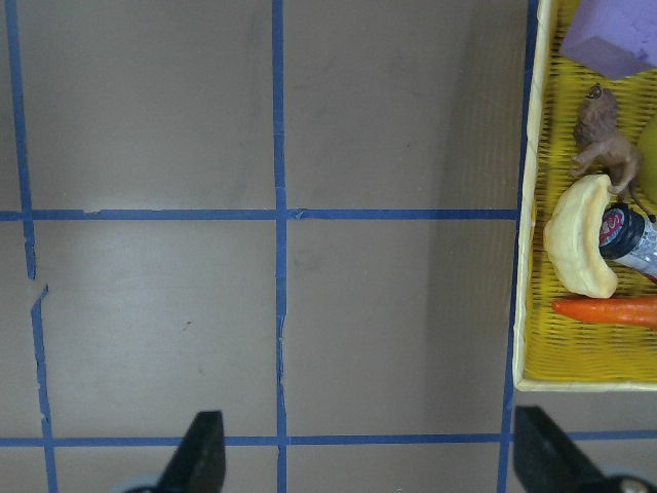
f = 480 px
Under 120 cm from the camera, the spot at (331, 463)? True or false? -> true
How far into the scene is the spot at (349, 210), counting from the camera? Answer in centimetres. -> 46.0 cm
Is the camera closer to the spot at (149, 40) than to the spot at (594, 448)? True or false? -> true
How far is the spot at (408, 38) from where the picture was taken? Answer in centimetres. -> 43.7 cm
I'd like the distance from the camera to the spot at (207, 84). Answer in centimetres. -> 43.9 cm
